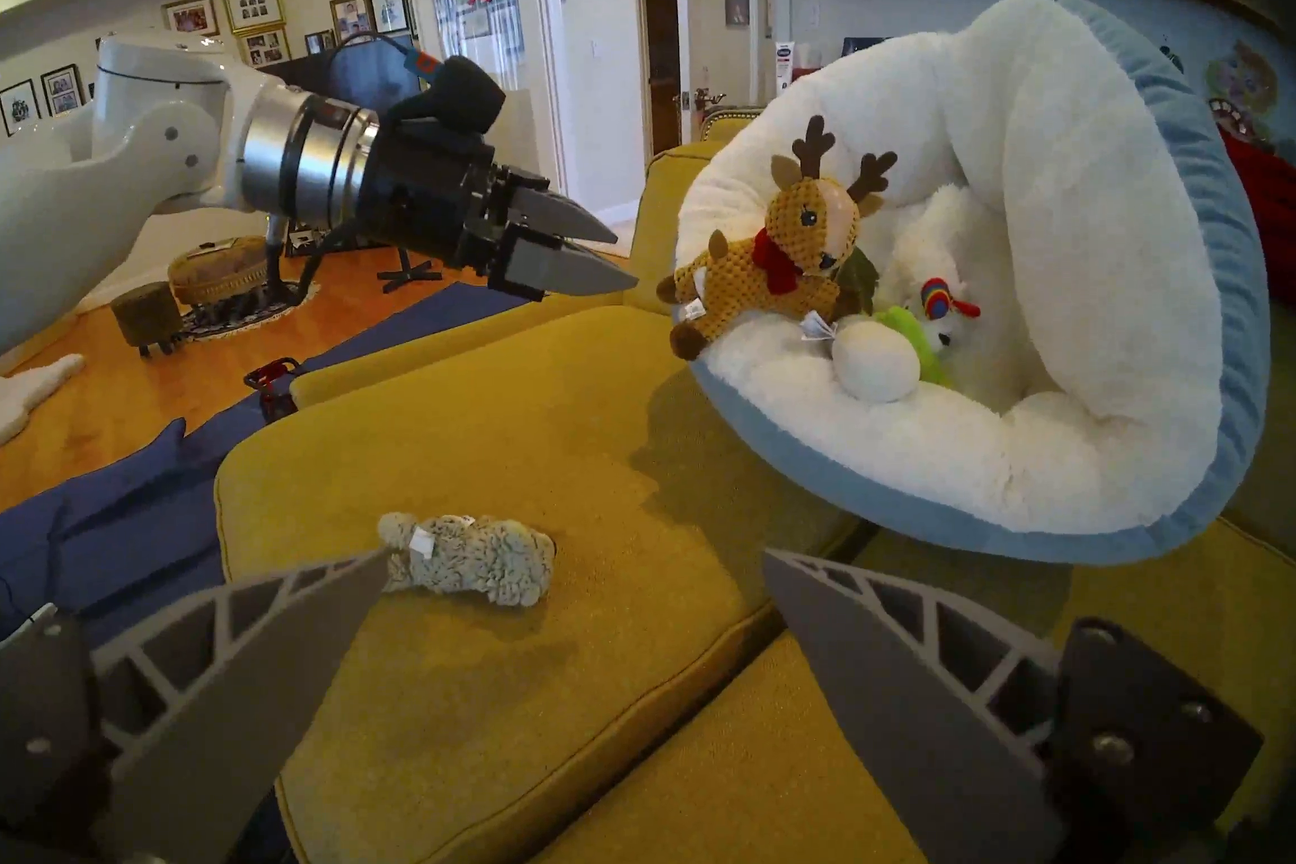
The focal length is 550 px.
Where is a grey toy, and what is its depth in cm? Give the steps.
Pixel: (470, 560)
Endpoints: (459, 593), (469, 515)
Apparent size = √((469 − 459)² + (593 − 515)²) = 79 px
True size ≈ 5.4 cm
Depth = focal length × true size / apparent size = 550 × 5.4 / 79 = 37.6 cm
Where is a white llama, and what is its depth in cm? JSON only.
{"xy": [945, 324], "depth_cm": 42.8}
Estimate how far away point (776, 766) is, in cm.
28.3
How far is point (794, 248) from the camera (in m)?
0.397
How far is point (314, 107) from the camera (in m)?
0.280
